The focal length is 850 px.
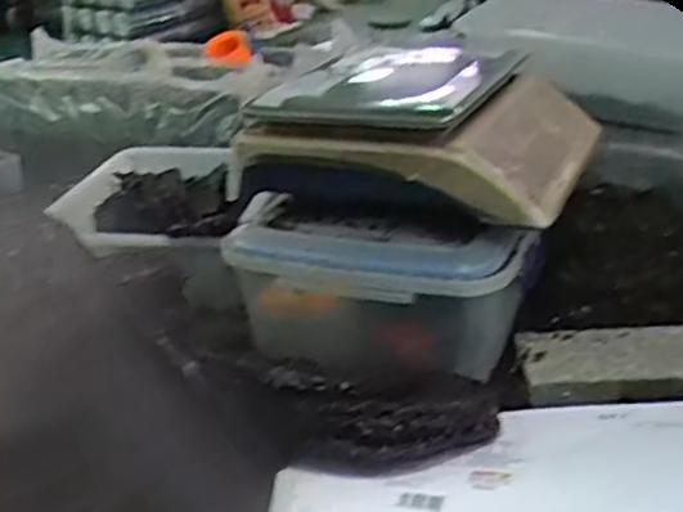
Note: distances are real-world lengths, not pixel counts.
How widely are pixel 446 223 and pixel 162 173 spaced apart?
0.518 m

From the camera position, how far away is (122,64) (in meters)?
1.638

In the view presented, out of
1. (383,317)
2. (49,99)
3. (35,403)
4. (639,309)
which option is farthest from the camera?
(49,99)

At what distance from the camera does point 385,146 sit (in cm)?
86.0

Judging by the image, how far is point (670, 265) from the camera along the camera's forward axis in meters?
0.968

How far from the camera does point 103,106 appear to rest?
146.5 centimetres

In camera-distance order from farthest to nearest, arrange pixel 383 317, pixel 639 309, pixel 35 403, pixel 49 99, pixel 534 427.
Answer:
pixel 49 99 > pixel 639 309 > pixel 383 317 > pixel 534 427 > pixel 35 403

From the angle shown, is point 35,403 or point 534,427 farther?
point 534,427

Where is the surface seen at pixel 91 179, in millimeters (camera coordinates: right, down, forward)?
(-346, -106, 1184)

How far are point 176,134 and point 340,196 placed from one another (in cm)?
60.3

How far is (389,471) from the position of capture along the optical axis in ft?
2.151

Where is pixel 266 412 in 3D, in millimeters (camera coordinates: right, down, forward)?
(-58, 122, 669)

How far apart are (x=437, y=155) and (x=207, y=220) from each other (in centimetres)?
29.2

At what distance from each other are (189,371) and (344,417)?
12.6 cm

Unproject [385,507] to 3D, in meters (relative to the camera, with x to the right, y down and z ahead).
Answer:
(0.032, 0.186, 0.633)

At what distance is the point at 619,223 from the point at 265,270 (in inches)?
17.15

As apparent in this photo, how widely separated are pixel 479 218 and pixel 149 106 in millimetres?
772

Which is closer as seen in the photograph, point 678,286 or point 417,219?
point 417,219

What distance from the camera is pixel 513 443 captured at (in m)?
0.703

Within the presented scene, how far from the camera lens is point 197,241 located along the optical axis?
37.12 inches

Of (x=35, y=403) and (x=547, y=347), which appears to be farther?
(x=547, y=347)

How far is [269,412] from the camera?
66.9 centimetres

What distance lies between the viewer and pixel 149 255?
3.099 feet
